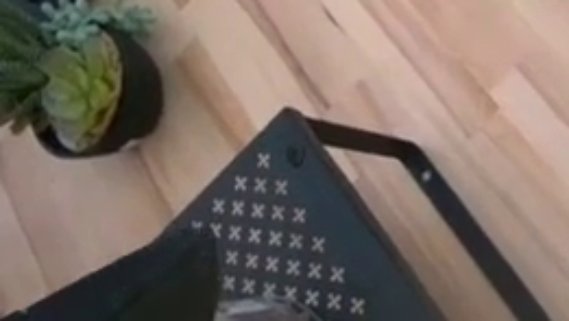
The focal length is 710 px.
Tell me the distance between the camera and the point at (208, 247). (in inches)
Around 4.2 inches.
From where this photo was taken, how far away is the point at (57, 271)? (in inches)
That's 24.0 inches.
Give me the range from the camera to the point at (9, 258). (in inches)
Roughly 25.4 inches from the viewpoint.
From the camera's point of view, is the point at (188, 60) more than 50 inches away? Reply YES or NO.
NO
Which one is closer to the lens, the point at (197, 129) or the point at (238, 271), in this image?
Going with the point at (238, 271).
